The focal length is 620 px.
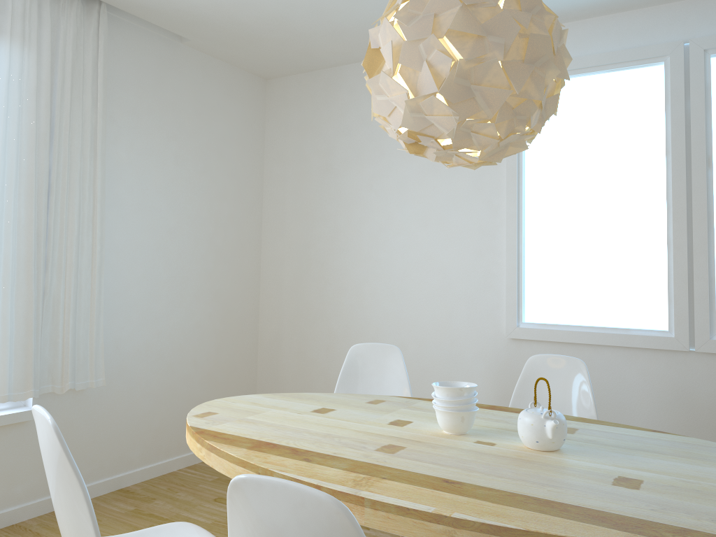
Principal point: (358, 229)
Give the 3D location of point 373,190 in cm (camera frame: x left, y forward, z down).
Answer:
(-10, 414, -26)

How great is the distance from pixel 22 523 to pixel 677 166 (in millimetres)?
3703

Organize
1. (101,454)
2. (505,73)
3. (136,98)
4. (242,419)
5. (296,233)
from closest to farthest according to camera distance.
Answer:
(505,73)
(242,419)
(101,454)
(136,98)
(296,233)

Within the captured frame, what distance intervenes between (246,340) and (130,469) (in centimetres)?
117

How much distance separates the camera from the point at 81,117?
10.8ft

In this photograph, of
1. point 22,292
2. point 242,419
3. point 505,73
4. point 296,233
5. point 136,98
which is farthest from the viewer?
point 296,233

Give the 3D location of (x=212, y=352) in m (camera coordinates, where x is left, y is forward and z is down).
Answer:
(0.98, 4.16, 0.83)

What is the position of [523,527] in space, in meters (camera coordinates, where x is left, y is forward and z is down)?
(-0.34, 1.28, 0.62)

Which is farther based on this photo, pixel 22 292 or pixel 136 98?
pixel 136 98

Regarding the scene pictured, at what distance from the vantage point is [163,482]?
3.63 meters

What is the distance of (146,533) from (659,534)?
1.39m

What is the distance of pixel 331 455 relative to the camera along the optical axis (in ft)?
5.79

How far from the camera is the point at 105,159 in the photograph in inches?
135

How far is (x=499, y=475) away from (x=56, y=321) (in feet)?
7.98

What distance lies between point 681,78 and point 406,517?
2.75m

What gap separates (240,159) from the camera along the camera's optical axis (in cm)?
443

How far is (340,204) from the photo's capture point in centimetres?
426

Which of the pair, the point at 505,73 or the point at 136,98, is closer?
the point at 505,73

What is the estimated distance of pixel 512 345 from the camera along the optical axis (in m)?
3.56

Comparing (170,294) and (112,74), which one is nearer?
(112,74)

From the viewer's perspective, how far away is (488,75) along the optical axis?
1684mm

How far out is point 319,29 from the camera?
146 inches

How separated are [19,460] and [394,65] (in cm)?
269
